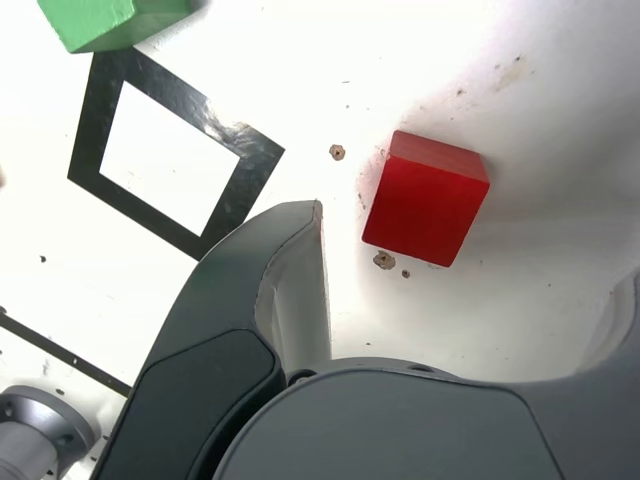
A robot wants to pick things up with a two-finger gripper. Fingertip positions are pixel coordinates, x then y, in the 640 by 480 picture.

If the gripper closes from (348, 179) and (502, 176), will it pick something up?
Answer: Yes

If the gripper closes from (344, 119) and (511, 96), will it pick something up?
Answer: No

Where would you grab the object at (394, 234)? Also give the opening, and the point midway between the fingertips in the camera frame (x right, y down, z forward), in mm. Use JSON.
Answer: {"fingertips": [[356, 168], [487, 205]], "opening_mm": 62, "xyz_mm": [48, -25, 181]}

